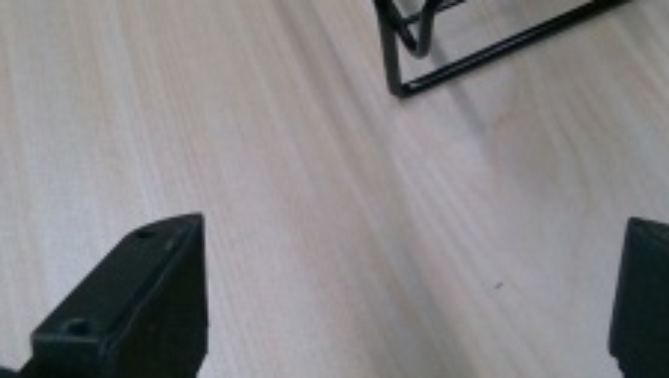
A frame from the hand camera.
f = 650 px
**The point at 22,209 is how far from the camera?
1) 200 millimeters
2) 109 millimeters**
1

**The point at 4,233 is how far from the camera?
1) 197 millimeters
2) 311 millimeters**
1

**The point at 52,209 is how far from the camera?
1) 292 millimeters
2) 135 millimeters
3) 429 millimeters
4) 198 millimeters**
4

**The point at 417,99 is how far from the camera?
1) 195 millimeters
2) 408 millimeters**
1

**The point at 266,10 is how far from the camera?
1) 219 millimeters
2) 419 millimeters
3) 800 millimeters
4) 115 millimeters**
1

**The point at 257,46 is how far from the camera?
1) 213 millimeters
2) 53 millimeters
3) 84 millimeters
4) 134 millimeters**
1

**What is the distance between the camera and the point at 66,200?
1) 748 millimeters
2) 199 millimeters
3) 385 millimeters**
2

**Please determine how far apart the point at 417,99 and the point at 66,200 are.
1) 111 millimeters
2) 183 millimeters**
1

